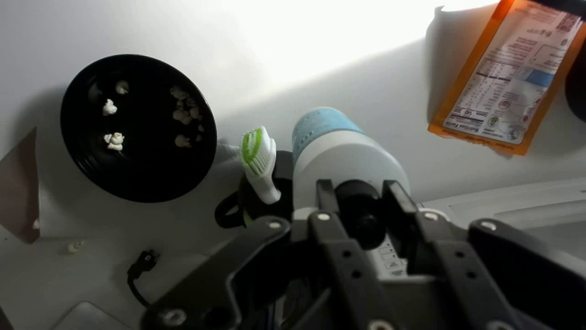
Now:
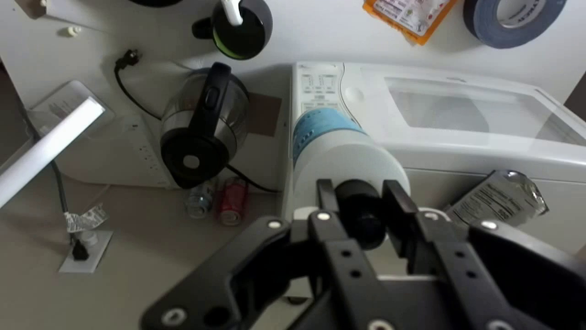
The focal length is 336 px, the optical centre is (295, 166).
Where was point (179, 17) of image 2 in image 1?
[199, 199]
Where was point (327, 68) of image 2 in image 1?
hidden
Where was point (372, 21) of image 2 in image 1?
[446, 142]
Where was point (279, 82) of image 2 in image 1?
hidden
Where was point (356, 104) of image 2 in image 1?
hidden
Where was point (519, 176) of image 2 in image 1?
out of view
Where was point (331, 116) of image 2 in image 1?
moved
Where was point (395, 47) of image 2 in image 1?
[485, 165]
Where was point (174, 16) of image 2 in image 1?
[192, 201]
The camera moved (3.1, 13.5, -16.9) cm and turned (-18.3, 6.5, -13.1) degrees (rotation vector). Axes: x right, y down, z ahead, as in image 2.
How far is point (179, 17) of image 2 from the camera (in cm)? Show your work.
Match in image 1: (199, 199)
Lens distortion: small
Without the rotation = (199, 199) rotated by (18.3, -6.5, 13.1) degrees = (160, 61)
Shift in y = 61 - 17 = 44 px
Pixels from centre = 61 - 166 = -105 px
Depth = (focal length * move down - pixels from centre * move ahead) / shift = (336 * 13.5 - (-105) * (-16.9)) / 44 = (4536 - 1774.5) / 44 = 2761.5 / 44 = 62.8 cm
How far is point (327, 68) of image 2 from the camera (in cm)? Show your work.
Match in image 1: hidden, so can't triangulate
Depth ≈ 63.7 cm
